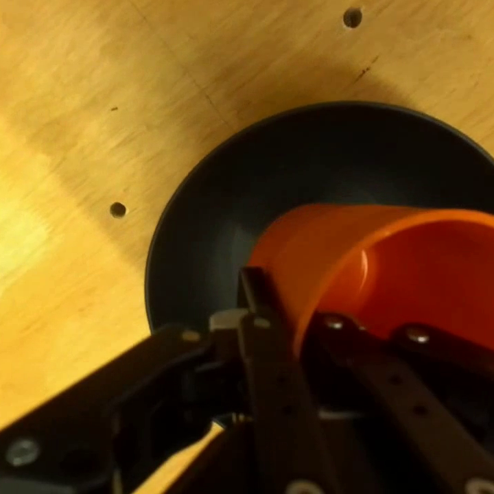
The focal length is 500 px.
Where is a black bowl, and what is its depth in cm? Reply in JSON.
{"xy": [343, 153], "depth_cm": 23.9}
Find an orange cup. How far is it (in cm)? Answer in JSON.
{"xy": [443, 268], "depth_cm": 18.2}
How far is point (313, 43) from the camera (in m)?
0.26
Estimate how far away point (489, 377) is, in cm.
10.4
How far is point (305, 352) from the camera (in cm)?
13.2
